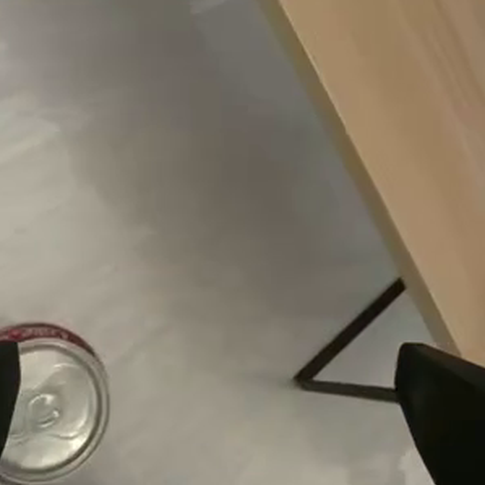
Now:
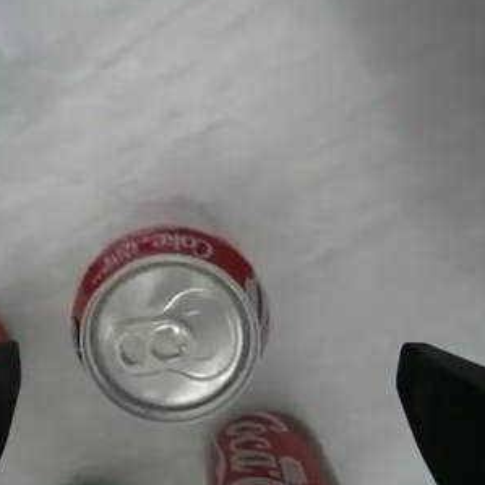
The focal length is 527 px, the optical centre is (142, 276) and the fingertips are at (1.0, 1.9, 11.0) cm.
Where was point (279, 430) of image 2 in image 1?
out of view
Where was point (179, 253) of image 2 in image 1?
[46, 338]
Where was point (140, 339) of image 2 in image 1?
[20, 411]
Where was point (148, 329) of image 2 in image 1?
[27, 402]
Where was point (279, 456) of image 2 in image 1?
out of view
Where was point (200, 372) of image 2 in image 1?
[68, 432]
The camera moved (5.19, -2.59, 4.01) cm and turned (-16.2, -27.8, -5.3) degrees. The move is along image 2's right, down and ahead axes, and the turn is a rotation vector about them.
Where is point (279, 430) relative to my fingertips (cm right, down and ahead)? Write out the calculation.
In image 1: out of view, so can't triangulate
Estimated depth ≈ 27.1 cm
Right of the camera = (x - centre x) · depth / focal length = (279 - 142) · 27.1 / 527 = 7.0 cm
Down from the camera = (y - centre y) · depth / focal length = (430 - 276) · 27.1 / 527 = 7.9 cm
From the fingertips = (right, down, depth) - fingertips = (7.0, 7.9, 27.1) - (1.0, 1.9, 11.0) = (6.0, 6.0, 16.1) cm
Is that point where the fingertips would close? no
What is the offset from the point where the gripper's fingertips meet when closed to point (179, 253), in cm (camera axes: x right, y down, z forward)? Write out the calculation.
In image 1: (46, 338)
Lens distortion: small
Corrected for the turn = (46, 338) rotated by (16.2, 27.8, 5.3) degrees = (311, 188)
Parallax in x = 311 - 179 = 132 px
Pixels from centre = 311 - 142 = 169 px
Depth = (focal length · move right - pixels from centre · move ahead) / parallax = (527 · 5.19 - 169 · 4.01) / 132 = (2735.13 - 677.69) / 132 = 2057.44 / 132 = 15.6 cm
Right of the camera = (x - centre x) · depth / focal length = (179 - 142) · 15.6 / 527 = 1.1 cm
Down from the camera = (y - centre y) · depth / focal length = (253 - 276) · 15.6 / 527 = -0.7 cm
From the fingertips = (right, down, depth) - fingertips = (1.1, -0.7, 15.6) - (1.0, 1.9, 11.0) = (0.1, -2.6, 4.6) cm
Is that point where the fingertips would close? no
